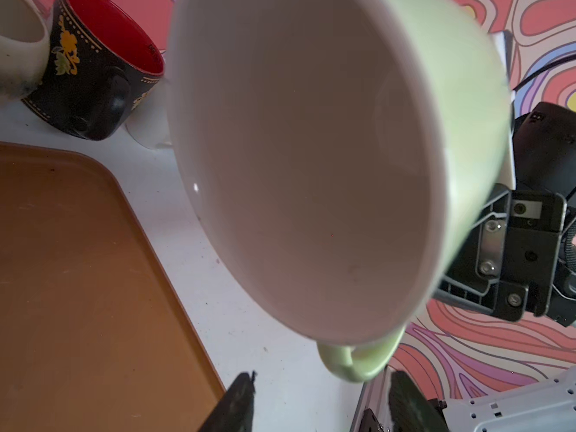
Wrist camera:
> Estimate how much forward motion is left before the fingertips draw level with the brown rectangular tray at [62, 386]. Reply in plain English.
Ignoring sideways offset, the brown rectangular tray at [62, 386] is ahead of the fingertips along the gripper's pointing direction by 8.1 centimeters.
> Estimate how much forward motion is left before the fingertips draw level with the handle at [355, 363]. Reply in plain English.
Ignoring sideways offset, the handle at [355, 363] is ahead of the fingertips along the gripper's pointing direction by 0.6 centimeters.
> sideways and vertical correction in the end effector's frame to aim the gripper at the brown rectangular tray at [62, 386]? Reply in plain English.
The in-plane displacement from the gripper axis to the brown rectangular tray at [62, 386] amounts to 18.7 centimeters to the left and 10.6 centimeters down.
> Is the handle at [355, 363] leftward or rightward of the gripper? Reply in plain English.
With respect to the fingers, the handle at [355, 363] is located on the right.
